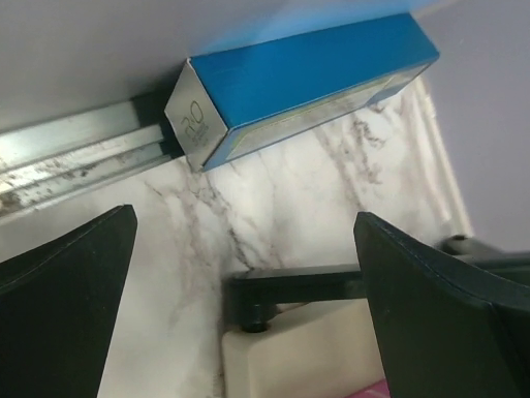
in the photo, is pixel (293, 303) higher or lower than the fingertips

lower

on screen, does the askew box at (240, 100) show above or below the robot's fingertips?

above

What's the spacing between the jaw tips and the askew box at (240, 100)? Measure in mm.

about 63 mm

